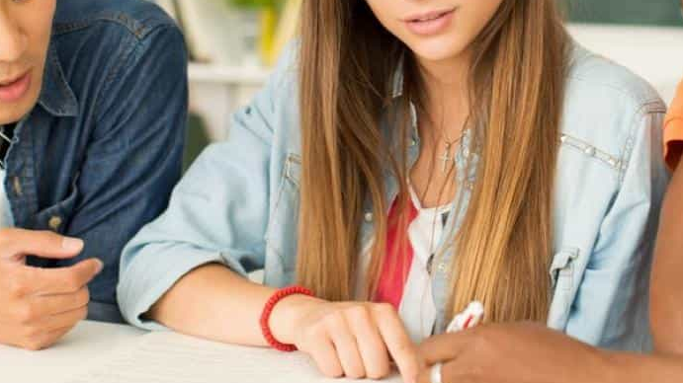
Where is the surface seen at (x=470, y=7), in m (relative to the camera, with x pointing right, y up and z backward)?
(0.15, 0.21, -1.59)

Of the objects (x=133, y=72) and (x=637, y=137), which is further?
(x=133, y=72)

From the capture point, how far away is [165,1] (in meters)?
4.31

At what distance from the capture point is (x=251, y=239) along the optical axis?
5.77 feet

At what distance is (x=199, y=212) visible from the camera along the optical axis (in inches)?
68.4

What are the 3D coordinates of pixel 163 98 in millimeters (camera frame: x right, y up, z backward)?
(-243, 129, -1958)

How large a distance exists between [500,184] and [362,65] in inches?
10.5

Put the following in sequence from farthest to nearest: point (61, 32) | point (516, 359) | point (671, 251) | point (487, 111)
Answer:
1. point (61, 32)
2. point (487, 111)
3. point (671, 251)
4. point (516, 359)

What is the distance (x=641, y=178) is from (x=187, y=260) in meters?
0.53

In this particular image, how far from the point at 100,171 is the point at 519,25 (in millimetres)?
620

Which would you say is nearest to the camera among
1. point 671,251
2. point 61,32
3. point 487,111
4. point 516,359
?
point 516,359

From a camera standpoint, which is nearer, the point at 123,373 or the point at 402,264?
the point at 123,373

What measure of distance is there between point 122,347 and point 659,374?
2.13 ft

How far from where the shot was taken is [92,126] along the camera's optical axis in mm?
1958

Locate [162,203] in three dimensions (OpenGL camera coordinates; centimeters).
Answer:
(-24, -2, -193)

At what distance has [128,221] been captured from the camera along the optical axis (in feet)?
6.22

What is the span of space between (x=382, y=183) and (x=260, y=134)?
17 cm

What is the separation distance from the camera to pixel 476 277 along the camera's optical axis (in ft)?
5.24

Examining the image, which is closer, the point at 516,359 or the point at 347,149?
the point at 516,359

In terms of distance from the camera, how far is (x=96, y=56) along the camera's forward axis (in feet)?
6.43

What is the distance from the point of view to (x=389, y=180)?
5.72ft

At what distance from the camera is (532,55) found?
1639 mm

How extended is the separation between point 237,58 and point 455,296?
2833 millimetres
